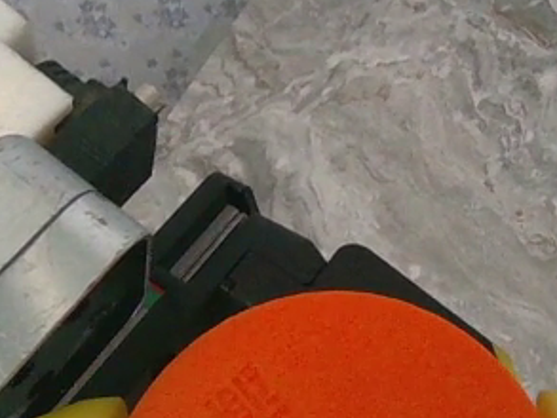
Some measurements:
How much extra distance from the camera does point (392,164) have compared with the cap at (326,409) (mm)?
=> 508
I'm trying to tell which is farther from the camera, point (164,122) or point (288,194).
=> point (164,122)
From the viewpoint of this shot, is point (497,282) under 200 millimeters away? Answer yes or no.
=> No.
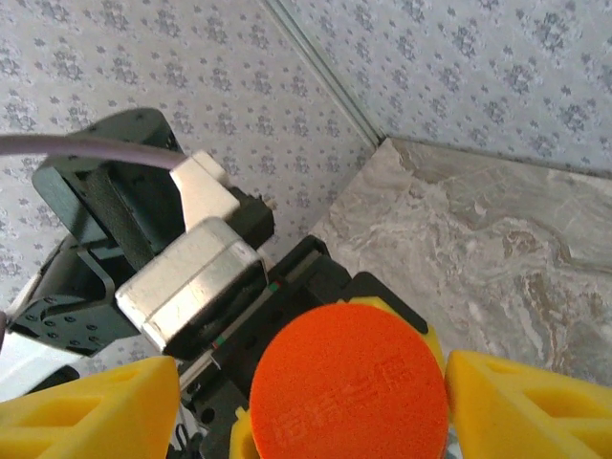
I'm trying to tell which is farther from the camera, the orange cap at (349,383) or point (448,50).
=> point (448,50)
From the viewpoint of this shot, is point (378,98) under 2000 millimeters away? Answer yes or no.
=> Yes.
